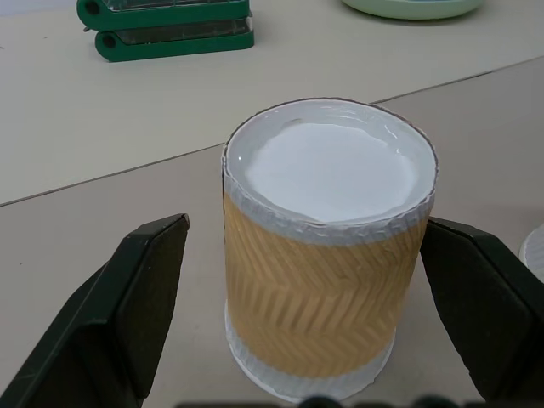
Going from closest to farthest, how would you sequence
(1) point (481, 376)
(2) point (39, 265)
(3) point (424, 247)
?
(1) point (481, 376)
(3) point (424, 247)
(2) point (39, 265)

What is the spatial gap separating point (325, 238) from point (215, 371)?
0.08 meters

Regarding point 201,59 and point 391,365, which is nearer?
point 391,365

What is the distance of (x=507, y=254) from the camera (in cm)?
7.0

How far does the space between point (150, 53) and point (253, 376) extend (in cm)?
33.0

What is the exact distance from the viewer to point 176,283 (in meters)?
0.09

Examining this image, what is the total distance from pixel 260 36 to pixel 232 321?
346mm

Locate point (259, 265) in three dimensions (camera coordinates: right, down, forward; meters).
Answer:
(-0.003, 0.015, 0.085)

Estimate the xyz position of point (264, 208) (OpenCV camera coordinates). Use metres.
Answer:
(-0.002, 0.001, 0.077)

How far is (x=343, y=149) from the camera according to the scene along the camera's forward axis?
0.10 meters

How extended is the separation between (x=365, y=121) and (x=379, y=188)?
3.0 centimetres

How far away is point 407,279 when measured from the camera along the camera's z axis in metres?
0.09

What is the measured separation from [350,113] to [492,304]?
2.61 inches

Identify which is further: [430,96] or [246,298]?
[430,96]

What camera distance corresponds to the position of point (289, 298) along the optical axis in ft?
0.28

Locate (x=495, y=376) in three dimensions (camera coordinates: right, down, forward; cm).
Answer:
(4.3, 3.4, 6.5)

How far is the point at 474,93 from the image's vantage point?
269mm

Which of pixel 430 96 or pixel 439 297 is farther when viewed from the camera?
pixel 430 96

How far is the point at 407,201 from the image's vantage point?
80 mm

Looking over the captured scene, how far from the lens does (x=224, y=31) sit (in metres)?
0.34

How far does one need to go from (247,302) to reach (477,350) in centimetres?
5.7

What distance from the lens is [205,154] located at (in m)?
0.22

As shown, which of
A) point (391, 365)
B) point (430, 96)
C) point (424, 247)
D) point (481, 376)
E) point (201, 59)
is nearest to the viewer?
point (481, 376)
